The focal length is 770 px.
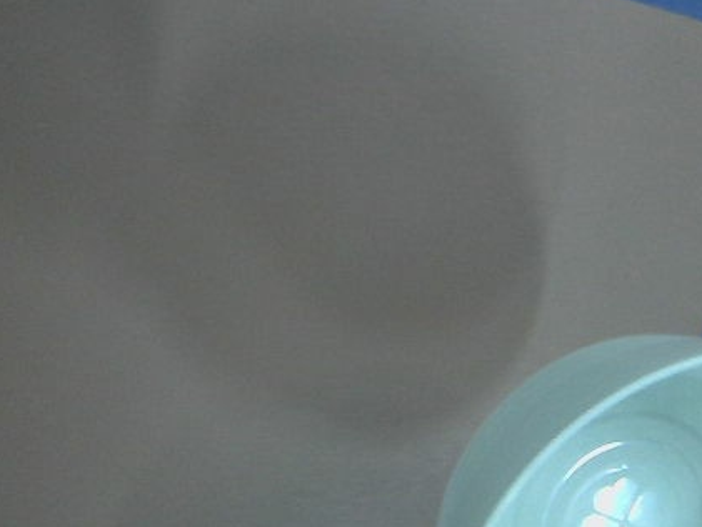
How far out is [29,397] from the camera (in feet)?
0.75

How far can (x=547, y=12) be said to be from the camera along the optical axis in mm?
239

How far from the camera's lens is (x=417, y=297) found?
25.1cm

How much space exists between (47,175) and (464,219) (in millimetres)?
125

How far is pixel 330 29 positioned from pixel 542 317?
0.12 meters

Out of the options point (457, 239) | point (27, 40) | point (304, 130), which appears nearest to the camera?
point (27, 40)

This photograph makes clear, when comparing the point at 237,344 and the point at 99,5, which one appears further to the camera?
the point at 237,344

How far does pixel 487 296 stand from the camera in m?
0.26

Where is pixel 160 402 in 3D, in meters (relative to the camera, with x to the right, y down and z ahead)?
(-0.057, 0.042, 0.239)

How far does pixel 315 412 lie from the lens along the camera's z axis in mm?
252

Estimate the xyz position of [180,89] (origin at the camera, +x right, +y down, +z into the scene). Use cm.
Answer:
(-4.8, -4.9, 21.9)

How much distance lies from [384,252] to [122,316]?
0.08 meters

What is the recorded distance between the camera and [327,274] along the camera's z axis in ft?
0.80

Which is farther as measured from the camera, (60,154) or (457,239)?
(457,239)

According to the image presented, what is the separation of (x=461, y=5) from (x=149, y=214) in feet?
0.37

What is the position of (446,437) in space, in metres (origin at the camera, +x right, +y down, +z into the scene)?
(0.033, 0.060, 0.266)

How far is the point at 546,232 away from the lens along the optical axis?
257 millimetres

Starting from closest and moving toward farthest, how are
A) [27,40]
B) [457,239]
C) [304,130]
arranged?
1. [27,40]
2. [304,130]
3. [457,239]

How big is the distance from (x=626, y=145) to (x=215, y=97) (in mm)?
137

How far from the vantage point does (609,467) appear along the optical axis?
21.6cm

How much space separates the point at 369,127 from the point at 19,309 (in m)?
0.11

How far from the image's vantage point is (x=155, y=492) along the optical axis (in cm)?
24.5

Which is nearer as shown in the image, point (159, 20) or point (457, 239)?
point (159, 20)
